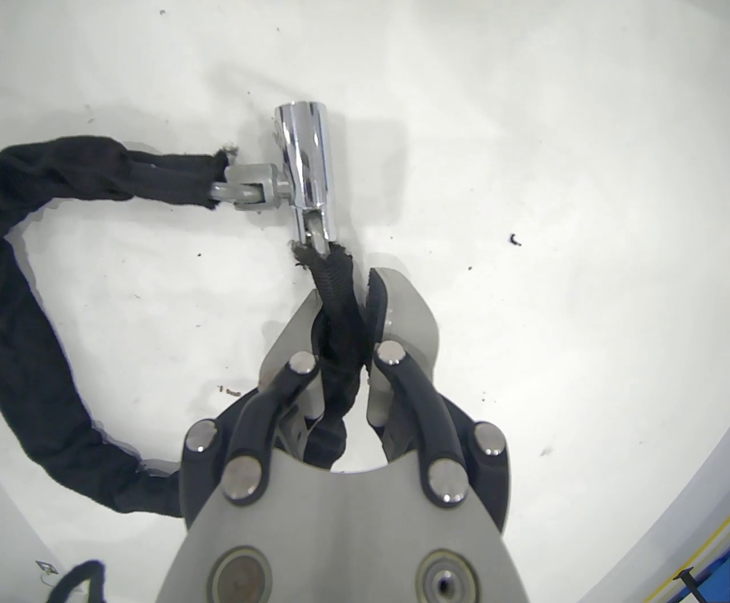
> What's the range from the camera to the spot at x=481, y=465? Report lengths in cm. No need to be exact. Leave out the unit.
6
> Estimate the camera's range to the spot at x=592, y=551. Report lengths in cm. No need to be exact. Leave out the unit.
23
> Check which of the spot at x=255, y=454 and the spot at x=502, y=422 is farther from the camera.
spot at x=502, y=422
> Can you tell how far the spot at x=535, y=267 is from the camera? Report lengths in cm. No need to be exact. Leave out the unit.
13
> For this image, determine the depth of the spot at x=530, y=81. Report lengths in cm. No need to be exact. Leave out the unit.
10
